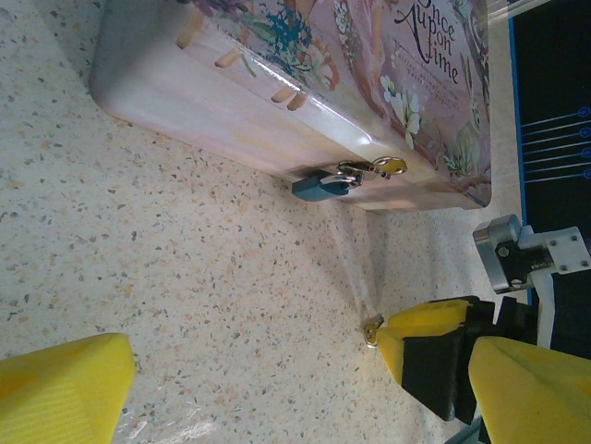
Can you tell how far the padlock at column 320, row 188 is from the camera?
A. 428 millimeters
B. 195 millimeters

B.

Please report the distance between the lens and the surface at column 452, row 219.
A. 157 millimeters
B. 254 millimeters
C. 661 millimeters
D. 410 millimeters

D.

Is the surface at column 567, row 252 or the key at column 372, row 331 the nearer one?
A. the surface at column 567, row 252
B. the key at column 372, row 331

A.

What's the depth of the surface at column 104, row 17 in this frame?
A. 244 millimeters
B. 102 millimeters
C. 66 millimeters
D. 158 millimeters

D.

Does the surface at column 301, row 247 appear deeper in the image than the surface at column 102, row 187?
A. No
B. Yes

B.

